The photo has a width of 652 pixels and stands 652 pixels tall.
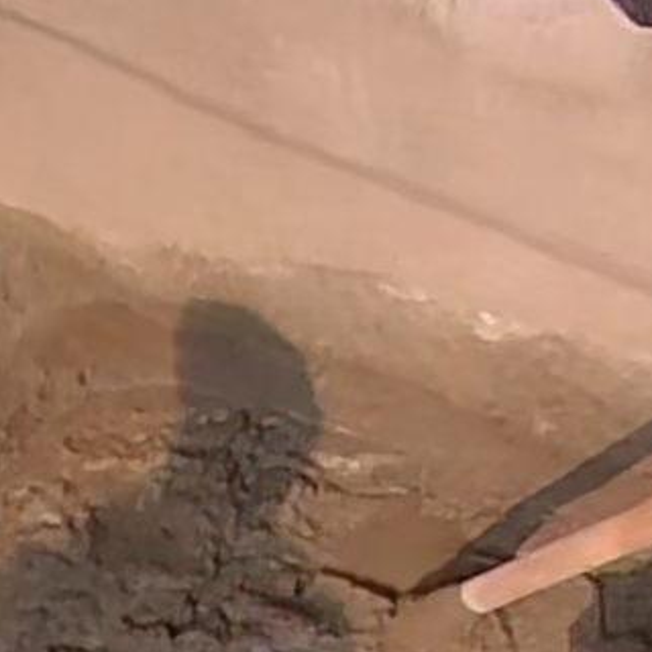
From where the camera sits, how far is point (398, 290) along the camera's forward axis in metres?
1.36

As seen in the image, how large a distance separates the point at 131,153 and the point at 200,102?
6.31 inches

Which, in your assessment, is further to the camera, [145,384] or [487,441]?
[145,384]

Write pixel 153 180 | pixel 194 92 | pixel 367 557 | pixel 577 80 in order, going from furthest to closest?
pixel 367 557 → pixel 153 180 → pixel 194 92 → pixel 577 80

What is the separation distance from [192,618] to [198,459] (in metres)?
0.19

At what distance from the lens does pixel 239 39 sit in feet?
3.67

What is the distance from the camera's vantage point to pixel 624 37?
91.8 cm

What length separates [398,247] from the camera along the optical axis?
1.30 meters

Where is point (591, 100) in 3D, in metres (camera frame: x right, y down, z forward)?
(0.190, -0.161, 1.000)

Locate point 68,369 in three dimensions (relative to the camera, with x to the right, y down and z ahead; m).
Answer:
(-0.297, 0.050, 1.674)

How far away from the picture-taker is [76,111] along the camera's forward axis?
53.25 inches

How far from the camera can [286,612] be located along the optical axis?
1.52 meters

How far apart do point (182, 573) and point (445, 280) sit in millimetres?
476

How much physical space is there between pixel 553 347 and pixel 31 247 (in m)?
0.62

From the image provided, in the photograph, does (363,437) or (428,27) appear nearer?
(428,27)

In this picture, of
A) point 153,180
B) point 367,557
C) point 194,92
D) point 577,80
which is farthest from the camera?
point 367,557

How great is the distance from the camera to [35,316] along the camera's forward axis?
164.9 cm

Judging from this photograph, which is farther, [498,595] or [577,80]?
[498,595]

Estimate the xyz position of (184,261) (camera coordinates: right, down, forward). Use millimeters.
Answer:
(-147, -68, 1499)

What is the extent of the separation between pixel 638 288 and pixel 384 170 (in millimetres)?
237

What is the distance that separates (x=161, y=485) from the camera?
1631 mm

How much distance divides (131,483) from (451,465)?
37.4 centimetres

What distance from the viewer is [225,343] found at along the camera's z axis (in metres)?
1.59
